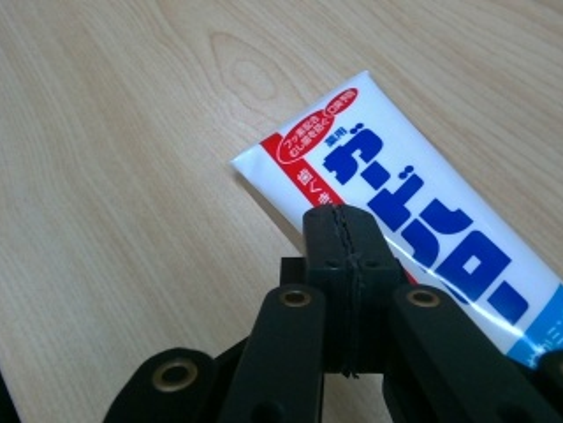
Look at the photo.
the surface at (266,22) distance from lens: 16.8 cm
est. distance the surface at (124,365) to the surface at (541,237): 14.2 cm
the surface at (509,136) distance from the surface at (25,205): 18.3 cm
